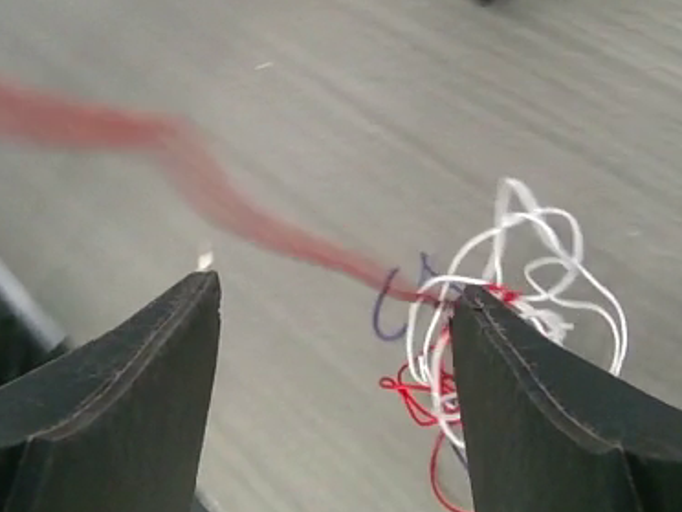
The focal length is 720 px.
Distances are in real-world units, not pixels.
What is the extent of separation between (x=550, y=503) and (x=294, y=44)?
15.42 inches

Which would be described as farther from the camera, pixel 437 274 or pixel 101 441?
pixel 437 274

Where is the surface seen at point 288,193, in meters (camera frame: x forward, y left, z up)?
(0.419, 0.030, 0.037)

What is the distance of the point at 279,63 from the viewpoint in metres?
0.439

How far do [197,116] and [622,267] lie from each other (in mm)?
270

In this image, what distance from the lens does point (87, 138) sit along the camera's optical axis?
1.596 feet

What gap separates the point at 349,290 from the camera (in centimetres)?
39.4

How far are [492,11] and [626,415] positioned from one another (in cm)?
34.9

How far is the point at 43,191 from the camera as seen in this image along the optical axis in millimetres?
493

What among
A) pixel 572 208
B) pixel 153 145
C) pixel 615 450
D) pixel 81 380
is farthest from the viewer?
pixel 153 145

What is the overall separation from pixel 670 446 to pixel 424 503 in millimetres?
307

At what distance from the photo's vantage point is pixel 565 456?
7.7 centimetres

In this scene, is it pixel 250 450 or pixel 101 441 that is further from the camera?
pixel 250 450

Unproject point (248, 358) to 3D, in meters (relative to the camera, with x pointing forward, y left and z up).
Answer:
(0.410, 0.052, -0.057)

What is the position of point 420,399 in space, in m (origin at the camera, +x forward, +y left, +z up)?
(0.369, -0.041, -0.072)

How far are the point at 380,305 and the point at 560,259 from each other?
0.314 ft

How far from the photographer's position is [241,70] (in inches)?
17.66

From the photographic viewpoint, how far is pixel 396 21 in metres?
0.412

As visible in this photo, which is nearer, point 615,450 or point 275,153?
point 615,450

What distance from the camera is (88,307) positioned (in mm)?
460

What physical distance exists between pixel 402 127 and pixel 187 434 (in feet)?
0.976

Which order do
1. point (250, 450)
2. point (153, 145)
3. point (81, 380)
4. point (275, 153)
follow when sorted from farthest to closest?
point (153, 145), point (275, 153), point (250, 450), point (81, 380)

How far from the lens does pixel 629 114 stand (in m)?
0.353
